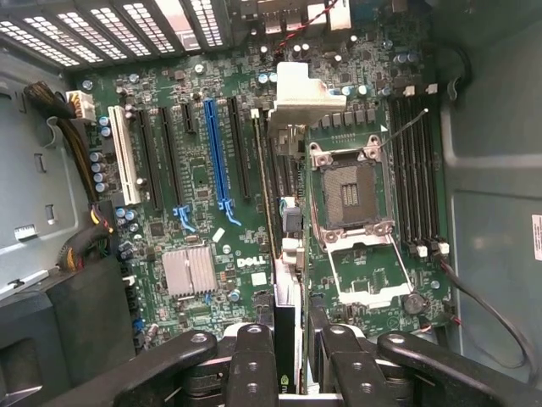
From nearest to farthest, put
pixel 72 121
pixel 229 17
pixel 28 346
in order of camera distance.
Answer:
pixel 28 346 < pixel 229 17 < pixel 72 121

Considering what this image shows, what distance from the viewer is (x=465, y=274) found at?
0.994 feet

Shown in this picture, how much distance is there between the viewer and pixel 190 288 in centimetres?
31.0

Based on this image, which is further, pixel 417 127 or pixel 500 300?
pixel 417 127

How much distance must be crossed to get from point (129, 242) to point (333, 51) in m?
0.255

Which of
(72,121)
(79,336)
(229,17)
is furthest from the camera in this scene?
(72,121)

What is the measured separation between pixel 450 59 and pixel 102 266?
33.6 cm

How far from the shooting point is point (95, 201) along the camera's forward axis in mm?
300

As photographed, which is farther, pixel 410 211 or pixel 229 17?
pixel 410 211

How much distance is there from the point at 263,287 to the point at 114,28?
241 mm

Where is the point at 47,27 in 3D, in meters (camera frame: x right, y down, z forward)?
(-0.143, -0.116, 0.212)

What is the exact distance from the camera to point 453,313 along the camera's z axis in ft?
1.063

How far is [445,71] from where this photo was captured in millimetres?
291

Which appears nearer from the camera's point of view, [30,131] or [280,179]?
[30,131]

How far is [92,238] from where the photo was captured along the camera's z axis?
25.0 centimetres

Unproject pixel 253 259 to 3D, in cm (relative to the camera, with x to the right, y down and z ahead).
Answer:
(-1.5, 4.8, 31.5)

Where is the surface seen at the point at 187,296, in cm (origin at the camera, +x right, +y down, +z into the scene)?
(-7.8, 8.4, 31.6)

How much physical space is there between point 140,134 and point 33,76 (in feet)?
0.281

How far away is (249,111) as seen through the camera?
0.986 ft

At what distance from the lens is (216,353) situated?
10.0 centimetres

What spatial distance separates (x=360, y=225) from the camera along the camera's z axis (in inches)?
12.28

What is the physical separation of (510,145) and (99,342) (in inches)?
12.91

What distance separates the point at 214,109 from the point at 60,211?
0.151 m
